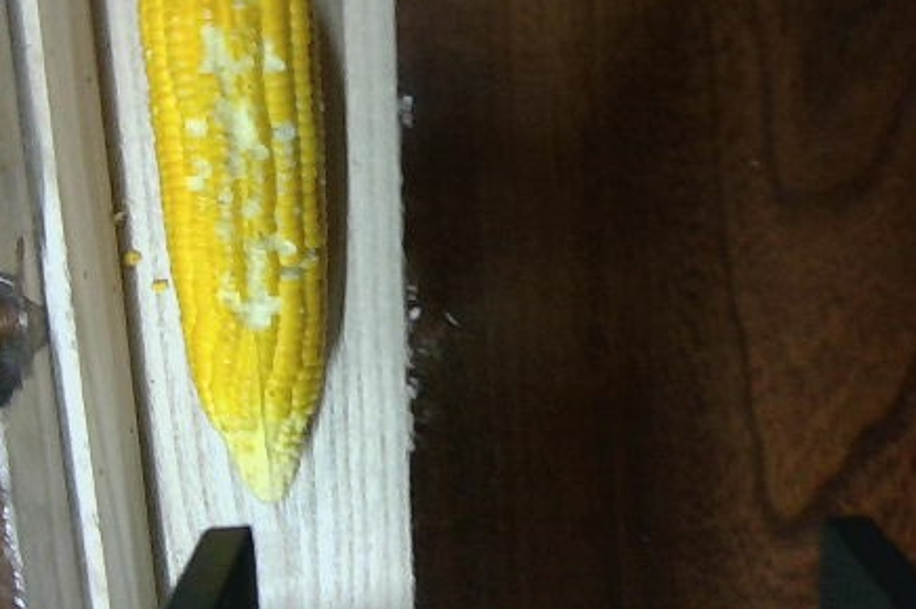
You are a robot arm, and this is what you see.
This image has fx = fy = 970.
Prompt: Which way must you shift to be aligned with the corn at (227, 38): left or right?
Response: Left

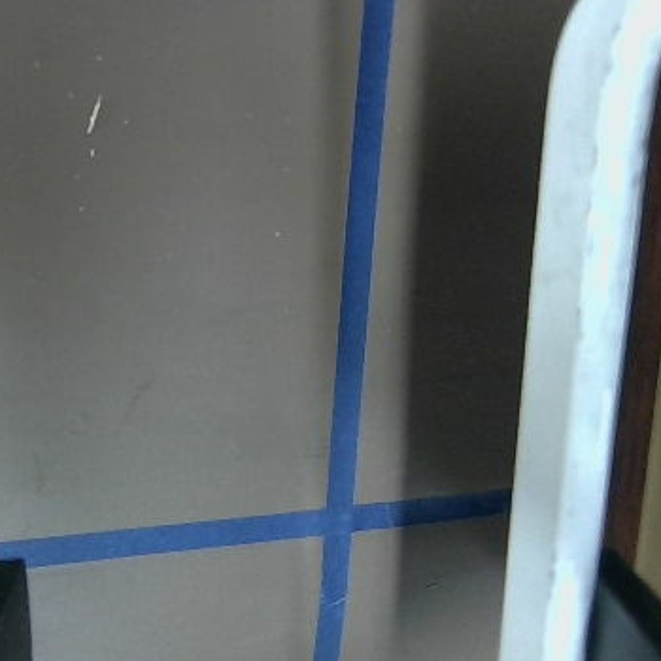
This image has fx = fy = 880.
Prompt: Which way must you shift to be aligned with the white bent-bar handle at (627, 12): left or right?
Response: Right

